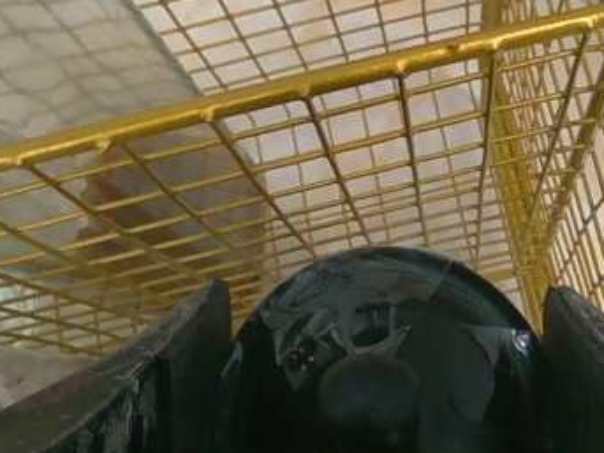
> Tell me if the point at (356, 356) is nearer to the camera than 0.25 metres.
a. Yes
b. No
a. Yes
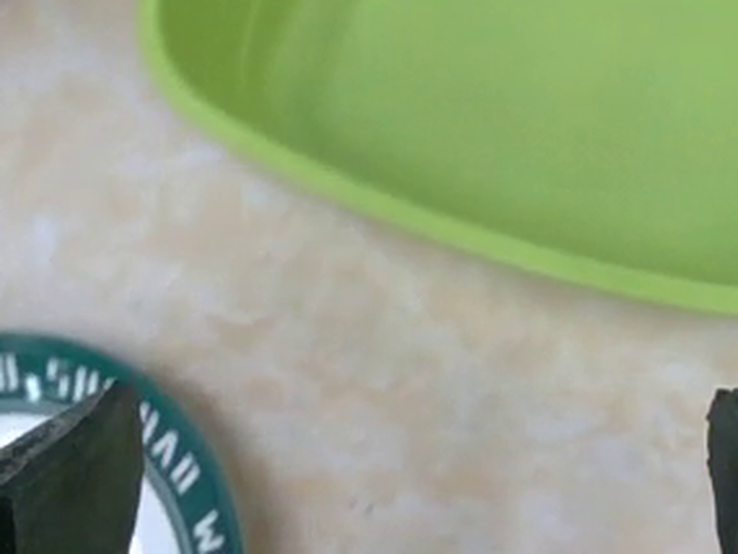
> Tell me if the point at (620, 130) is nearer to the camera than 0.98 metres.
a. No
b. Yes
b. Yes
